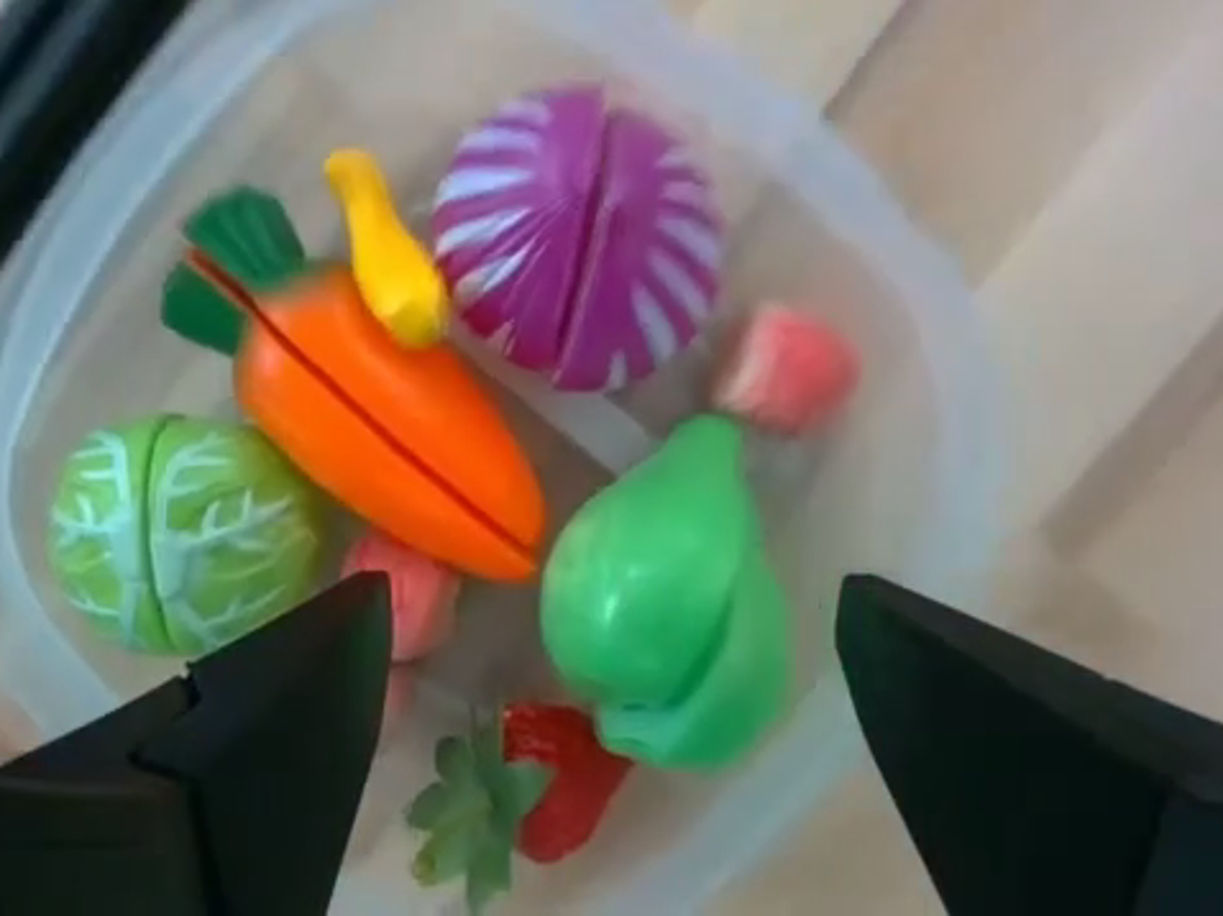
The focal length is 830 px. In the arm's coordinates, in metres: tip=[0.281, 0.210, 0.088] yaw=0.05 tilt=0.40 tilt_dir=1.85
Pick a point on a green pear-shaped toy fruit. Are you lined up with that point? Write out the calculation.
Green pear-shaped toy fruit: at (663, 605)
Where the gripper would land: (621, 582)
Offset right in the image ≈ 0.008 m
Offset up in the image ≈ -0.003 m
Image right, in the arm's axes = (cos(yaw), sin(yaw)) = (cos(0.05), sin(0.05)) = (0.999, 0.050)
Image up, in the arm's axes = (-sin(yaw), cos(yaw)) = (-0.050, 0.999)
Move = offset right * image right + offset up * image up = 0.008 * (0.999, 0.050) + (-0.003) * (-0.050, 0.999) = (0.008, -0.003) m
Goal = tip + move = (0.281, 0.210) + (0.008, -0.003) = (0.289, 0.207) m
Distance to move = sqrt(0.008^2 + (-0.003)^2) = 0.009 m
Lined up (within 0.02 m)? 0.009 < 0.02, so yes
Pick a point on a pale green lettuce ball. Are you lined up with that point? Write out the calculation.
Pale green lettuce ball: at (185, 536)
Where the gripper would land: (621, 582)
Offset right in the image ≈ -0.079 m
Offset up in the image ≈ 0.009 m
Image right, in the arm's axes = (cos(yaw), sin(yaw)) = (cos(0.05), sin(0.05)) = (0.999, 0.050)
Image up, in the arm's axes = (-sin(yaw), cos(yaw)) = (-0.050, 0.999)
Move = offset right * image right + offset up * image up = -0.079 * (0.999, 0.050) + 0.009 * (-0.050, 0.999) = (-0.079, 0.005) m
Goal = tip + move = (0.281, 0.210) + (-0.079, 0.005) = (0.202, 0.215) m
Distance to move = sqrt((-0.079)^2 + 0.005^2) = 0.079 m
Lined up (within 0.02 m)? 0.079 >= 0.02, so no
